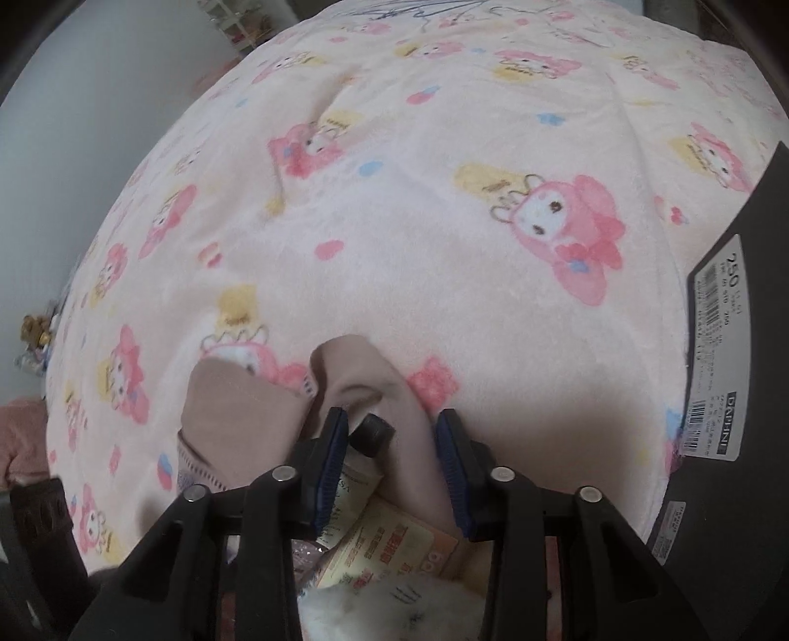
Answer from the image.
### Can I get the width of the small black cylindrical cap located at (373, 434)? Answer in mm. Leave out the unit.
15

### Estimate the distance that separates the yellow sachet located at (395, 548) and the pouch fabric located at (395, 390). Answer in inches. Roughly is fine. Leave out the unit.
3

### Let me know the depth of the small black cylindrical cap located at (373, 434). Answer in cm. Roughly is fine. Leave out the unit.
12

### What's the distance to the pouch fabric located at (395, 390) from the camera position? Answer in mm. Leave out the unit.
120

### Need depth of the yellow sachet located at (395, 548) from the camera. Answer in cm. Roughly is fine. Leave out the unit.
11

